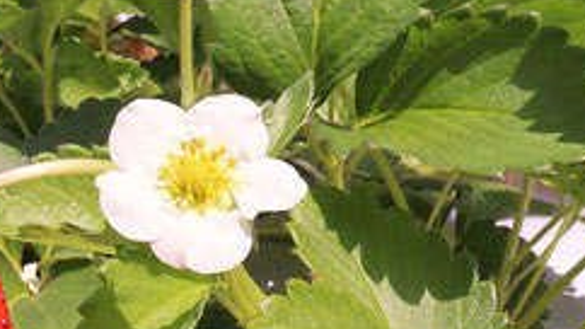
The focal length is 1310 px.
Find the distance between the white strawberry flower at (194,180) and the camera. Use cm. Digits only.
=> 20.1
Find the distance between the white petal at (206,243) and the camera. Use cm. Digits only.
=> 19.4
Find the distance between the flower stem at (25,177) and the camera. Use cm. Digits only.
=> 19.8
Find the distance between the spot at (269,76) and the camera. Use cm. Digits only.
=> 23.1
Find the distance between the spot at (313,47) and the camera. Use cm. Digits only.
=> 23.1
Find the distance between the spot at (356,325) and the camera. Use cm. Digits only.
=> 21.2
